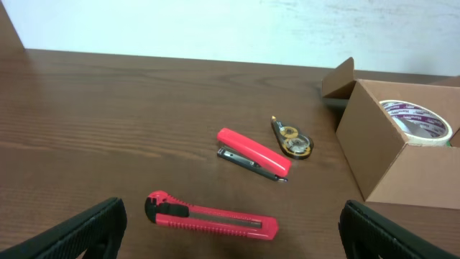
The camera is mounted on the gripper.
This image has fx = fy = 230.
how far forward must the claw go to be level with the red box cutter @ [212, 216]
Roughly is fine.
Answer: 112mm
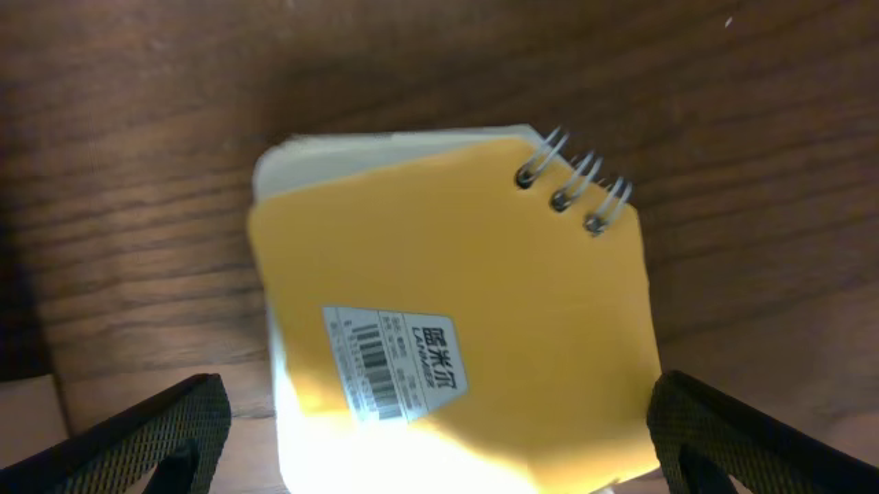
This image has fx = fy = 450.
how far forward must the claw go to be level with the yellow spiral notepad @ [453, 316]
Roughly is fine.
Answer: 6mm
